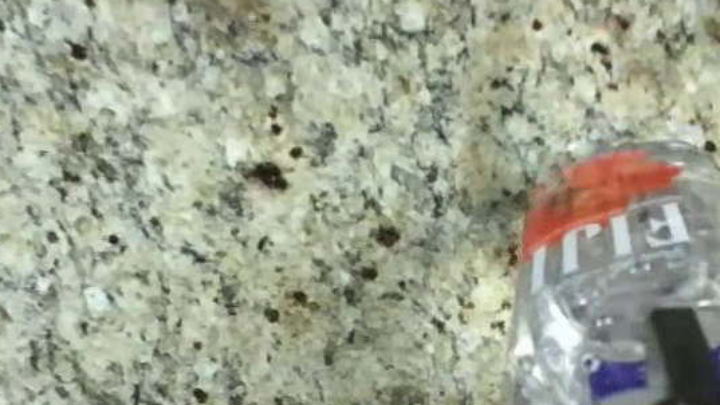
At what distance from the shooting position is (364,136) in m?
0.32

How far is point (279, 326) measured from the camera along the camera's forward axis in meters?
0.34

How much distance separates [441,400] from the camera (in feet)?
1.12

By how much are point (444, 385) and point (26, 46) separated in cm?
17.0

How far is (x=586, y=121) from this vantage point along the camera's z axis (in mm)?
305

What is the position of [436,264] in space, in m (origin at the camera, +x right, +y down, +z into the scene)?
(0.025, 0.021, 0.327)

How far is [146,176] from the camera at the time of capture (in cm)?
33.9

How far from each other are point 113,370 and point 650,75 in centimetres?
21.0

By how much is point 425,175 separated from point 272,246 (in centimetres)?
5.7

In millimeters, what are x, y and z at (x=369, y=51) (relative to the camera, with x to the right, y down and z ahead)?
(4, -46, 313)

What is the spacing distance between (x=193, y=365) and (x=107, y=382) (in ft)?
0.10

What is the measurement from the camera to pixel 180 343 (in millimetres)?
354

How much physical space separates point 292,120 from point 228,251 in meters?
0.05

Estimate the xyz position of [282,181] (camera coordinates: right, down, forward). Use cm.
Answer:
(-2.4, -0.6, 33.0)

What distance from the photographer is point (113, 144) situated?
0.34m

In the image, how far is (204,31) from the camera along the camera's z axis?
0.32 m

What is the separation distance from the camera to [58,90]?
33.7cm

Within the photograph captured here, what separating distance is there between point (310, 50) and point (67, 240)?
0.11 m
